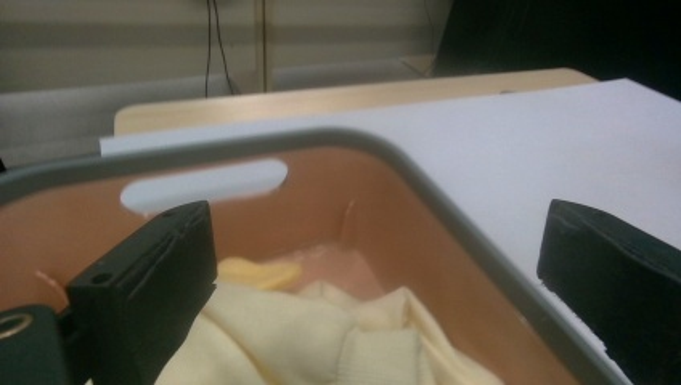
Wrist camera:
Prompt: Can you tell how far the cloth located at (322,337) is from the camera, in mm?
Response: 132 millimeters

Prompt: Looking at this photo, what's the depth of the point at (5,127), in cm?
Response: 119.0 centimeters

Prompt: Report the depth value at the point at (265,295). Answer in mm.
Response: 150 millimeters

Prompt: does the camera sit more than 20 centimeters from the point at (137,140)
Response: Yes

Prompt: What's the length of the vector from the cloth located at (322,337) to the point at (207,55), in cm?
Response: 137.5 centimeters

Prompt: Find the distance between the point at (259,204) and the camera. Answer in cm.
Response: 20.6 centimeters

